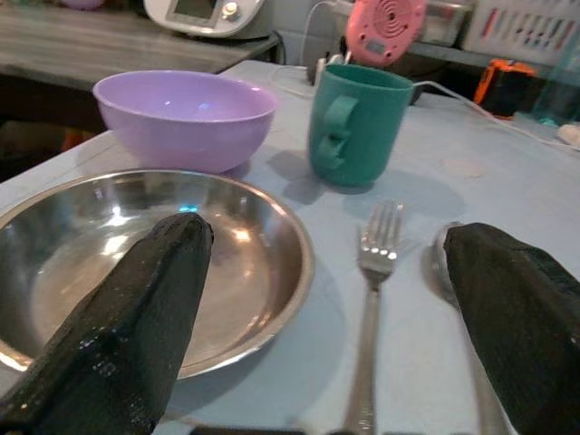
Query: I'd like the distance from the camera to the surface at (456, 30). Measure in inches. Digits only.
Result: 26.2
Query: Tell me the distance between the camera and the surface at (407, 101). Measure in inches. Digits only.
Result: 11.1
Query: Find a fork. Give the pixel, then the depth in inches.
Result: (371, 273), 9.2 inches
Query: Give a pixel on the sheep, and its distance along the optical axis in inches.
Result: Not visible
